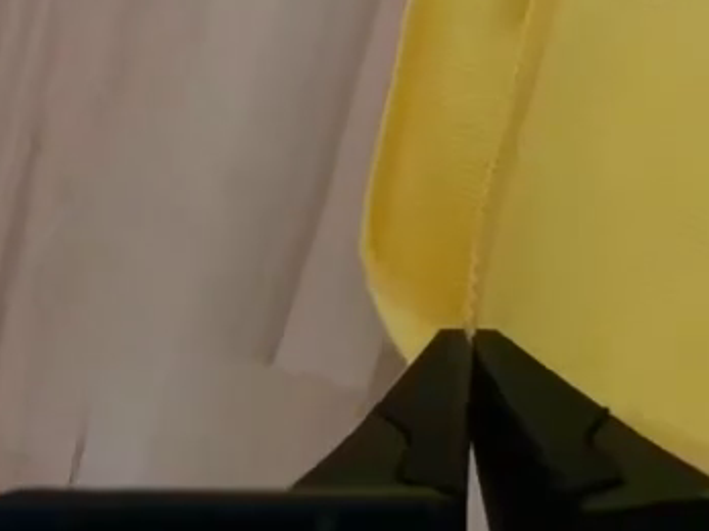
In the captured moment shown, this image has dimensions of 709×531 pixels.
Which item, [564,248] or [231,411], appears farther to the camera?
[231,411]

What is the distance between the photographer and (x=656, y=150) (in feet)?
0.43

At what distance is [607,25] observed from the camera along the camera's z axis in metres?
0.13

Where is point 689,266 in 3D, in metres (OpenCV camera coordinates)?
(0.071, 0.000, 0.133)

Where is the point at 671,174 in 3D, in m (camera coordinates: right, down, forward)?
(0.066, -0.019, 0.132)

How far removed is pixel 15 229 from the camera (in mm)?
161

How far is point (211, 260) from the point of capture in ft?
0.51

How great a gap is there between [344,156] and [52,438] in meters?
0.10

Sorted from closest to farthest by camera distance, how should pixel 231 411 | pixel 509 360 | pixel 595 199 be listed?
pixel 509 360 → pixel 595 199 → pixel 231 411

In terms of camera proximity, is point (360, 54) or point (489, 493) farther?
point (360, 54)

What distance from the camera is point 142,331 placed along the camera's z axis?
0.519 ft

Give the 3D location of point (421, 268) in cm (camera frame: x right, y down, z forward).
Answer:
(1.5, 0.1, 14.1)

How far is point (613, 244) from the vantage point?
0.442 feet

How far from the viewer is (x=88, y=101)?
6.13 inches

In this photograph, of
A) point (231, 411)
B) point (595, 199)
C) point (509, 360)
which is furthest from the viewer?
point (231, 411)

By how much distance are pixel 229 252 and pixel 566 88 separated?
8.2cm

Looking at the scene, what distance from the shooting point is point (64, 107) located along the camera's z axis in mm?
157

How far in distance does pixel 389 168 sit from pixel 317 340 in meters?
0.04

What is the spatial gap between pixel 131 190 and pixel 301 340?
52 mm

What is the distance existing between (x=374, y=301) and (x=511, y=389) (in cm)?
6.8

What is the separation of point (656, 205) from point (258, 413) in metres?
0.10

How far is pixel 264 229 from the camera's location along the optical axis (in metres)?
0.15

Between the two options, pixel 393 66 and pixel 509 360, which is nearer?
pixel 509 360
